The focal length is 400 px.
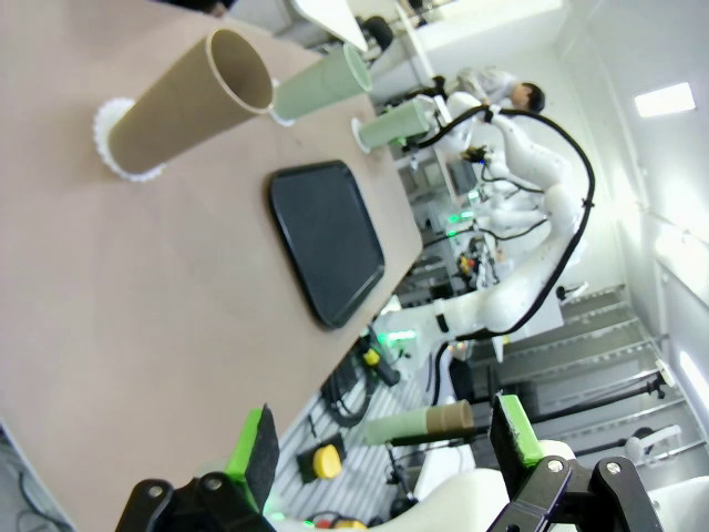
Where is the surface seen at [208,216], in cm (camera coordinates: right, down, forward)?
(-17.0, -6.6, 45.2)

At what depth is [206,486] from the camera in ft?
0.307

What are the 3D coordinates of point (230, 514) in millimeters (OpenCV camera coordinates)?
(-29, 58, 82)

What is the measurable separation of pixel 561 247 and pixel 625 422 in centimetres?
309.8

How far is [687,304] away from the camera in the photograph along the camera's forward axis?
9.557ft

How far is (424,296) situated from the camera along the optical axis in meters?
2.704

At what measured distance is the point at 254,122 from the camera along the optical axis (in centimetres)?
58.7

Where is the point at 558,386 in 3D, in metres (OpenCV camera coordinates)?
(2.214, 1.225, 3.876)

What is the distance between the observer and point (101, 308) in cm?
29.9

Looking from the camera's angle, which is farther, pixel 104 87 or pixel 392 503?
pixel 392 503

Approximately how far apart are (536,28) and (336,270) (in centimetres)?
418.7

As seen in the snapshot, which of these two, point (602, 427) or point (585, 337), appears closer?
point (602, 427)

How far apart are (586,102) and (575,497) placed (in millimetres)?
5137

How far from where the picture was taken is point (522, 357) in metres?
4.511

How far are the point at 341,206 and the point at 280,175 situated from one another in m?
0.202

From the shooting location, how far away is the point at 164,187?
0.398 meters

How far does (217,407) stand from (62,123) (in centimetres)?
32.2

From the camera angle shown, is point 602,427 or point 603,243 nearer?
point 602,427

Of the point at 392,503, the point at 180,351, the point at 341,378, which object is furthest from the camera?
the point at 392,503

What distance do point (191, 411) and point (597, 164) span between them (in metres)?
5.265

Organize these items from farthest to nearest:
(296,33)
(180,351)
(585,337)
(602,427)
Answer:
(585,337)
(602,427)
(296,33)
(180,351)

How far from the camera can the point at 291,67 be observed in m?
0.756

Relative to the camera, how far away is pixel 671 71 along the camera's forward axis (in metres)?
2.022
